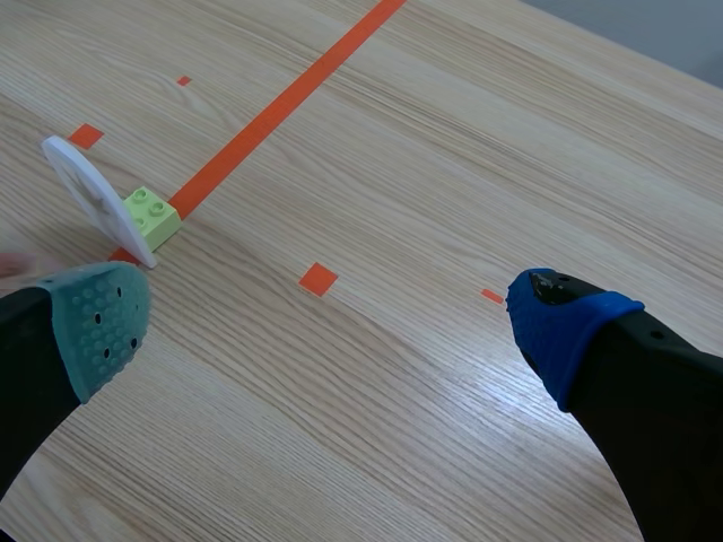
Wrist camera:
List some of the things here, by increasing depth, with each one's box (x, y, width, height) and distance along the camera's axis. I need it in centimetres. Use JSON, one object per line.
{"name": "white round disc", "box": [42, 136, 115, 132], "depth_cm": 24.9}
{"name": "light green toy block", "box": [124, 186, 58, 66], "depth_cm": 28.3}

